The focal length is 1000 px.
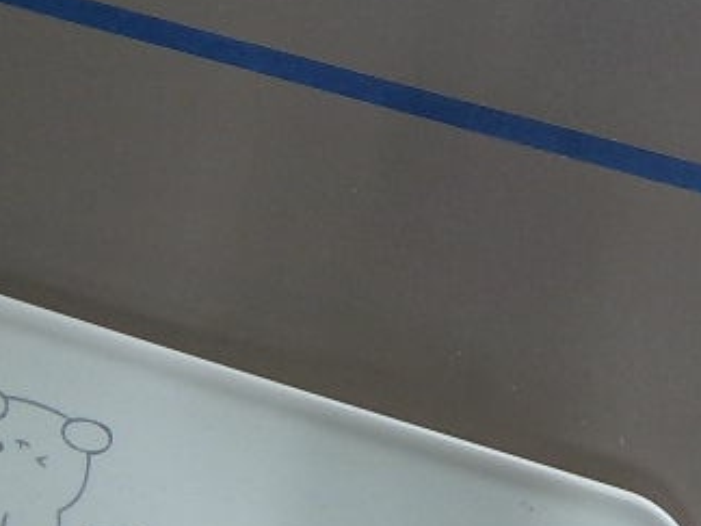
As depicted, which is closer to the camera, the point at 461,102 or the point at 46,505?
the point at 461,102

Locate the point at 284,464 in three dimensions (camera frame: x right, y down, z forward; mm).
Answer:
(-24, 74, 374)

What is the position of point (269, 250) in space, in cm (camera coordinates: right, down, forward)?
(-3.0, -0.5, 38.0)

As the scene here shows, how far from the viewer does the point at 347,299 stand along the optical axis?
0.374 m

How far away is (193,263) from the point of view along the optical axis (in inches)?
15.20

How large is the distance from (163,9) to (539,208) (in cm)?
16.2

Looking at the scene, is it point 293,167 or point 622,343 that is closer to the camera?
point 622,343

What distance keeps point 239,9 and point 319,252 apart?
9.7 centimetres

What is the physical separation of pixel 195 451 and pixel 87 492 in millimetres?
44

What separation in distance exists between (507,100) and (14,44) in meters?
0.192

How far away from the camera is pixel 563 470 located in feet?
1.170

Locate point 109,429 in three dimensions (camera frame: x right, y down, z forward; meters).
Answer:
(-0.089, 0.062, 0.388)

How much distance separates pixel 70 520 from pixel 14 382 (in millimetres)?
56

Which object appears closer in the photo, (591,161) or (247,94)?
(591,161)

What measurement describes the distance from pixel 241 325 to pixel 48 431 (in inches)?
3.24

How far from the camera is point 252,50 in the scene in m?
0.383

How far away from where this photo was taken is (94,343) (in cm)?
38.9

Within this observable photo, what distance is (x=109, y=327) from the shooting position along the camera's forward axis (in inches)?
15.41

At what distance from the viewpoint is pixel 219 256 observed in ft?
1.260

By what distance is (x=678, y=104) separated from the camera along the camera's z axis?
0.351 metres

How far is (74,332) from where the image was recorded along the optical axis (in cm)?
39.0
